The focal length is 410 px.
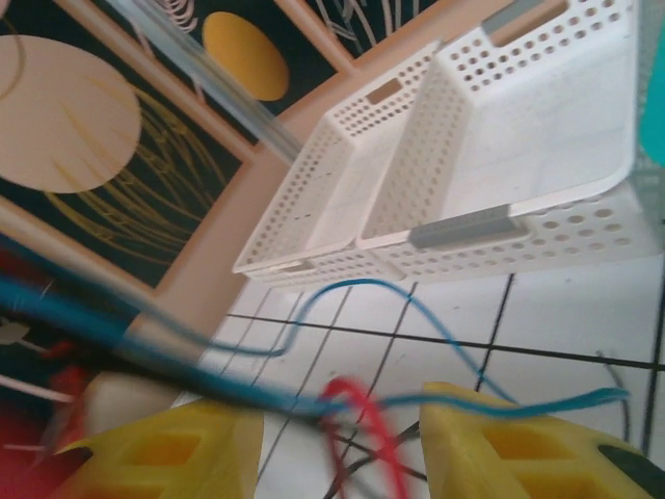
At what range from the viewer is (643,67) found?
257 millimetres

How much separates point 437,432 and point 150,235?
730 mm

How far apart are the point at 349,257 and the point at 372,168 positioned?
0.26 meters

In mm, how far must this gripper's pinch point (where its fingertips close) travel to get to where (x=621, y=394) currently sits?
207

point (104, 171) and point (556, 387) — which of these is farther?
point (104, 171)

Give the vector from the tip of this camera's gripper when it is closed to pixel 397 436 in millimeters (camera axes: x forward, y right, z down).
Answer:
(217, 47, 104)

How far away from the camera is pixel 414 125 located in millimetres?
435

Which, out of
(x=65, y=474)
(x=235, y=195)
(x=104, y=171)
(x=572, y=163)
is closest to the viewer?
(x=65, y=474)

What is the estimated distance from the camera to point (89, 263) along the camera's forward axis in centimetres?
66.2

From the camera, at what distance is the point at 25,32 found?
637 mm

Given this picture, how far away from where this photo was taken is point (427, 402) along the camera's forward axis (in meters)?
0.09

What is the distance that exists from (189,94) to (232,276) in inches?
14.18

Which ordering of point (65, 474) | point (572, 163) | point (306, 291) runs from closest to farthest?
point (65, 474)
point (572, 163)
point (306, 291)

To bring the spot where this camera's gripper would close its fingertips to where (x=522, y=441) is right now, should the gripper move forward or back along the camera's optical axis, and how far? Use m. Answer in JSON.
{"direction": "back", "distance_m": 0.022}

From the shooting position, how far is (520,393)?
0.26m

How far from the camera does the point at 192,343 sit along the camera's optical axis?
74.6 centimetres

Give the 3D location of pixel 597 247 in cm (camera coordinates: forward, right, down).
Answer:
(26.2, 17.1, -0.4)

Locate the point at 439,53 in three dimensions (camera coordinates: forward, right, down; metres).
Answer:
(0.480, 0.126, -0.236)

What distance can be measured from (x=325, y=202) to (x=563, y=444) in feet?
2.03

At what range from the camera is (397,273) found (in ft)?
1.34

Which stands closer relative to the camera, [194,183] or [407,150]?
[407,150]

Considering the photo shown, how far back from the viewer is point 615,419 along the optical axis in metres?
0.22

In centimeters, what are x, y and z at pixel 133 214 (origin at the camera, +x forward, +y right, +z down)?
(70.8, -34.5, -6.8)

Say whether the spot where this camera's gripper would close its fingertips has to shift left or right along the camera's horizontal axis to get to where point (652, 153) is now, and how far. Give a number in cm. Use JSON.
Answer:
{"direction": "right", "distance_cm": 13.6}

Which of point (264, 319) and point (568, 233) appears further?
point (264, 319)

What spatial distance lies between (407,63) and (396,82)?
3.6cm

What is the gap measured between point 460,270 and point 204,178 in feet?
1.94
